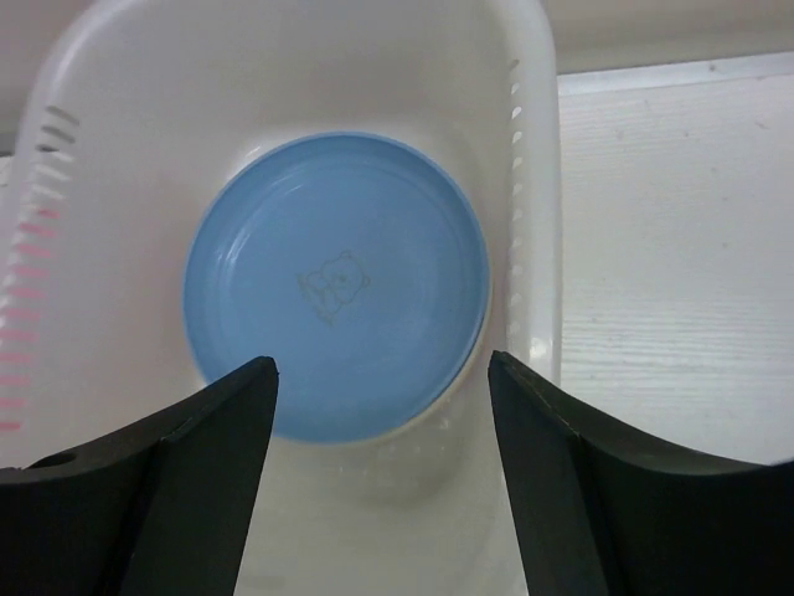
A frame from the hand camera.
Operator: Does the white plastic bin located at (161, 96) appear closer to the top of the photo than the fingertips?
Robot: yes
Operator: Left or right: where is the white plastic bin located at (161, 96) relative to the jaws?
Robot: left
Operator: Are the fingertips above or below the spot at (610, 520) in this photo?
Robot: above
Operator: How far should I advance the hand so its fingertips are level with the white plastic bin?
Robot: 0.223 metres
